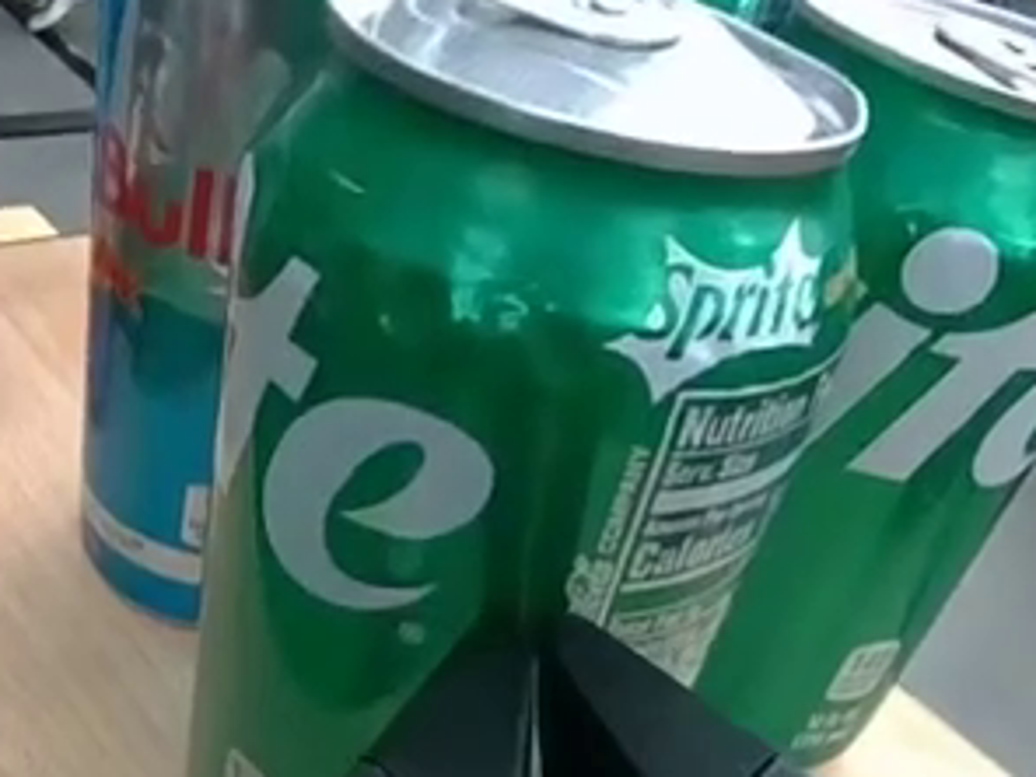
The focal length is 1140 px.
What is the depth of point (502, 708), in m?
0.083
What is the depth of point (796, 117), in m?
0.101
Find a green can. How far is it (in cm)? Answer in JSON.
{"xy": [540, 313], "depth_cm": 9.8}
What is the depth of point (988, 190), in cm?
13.5
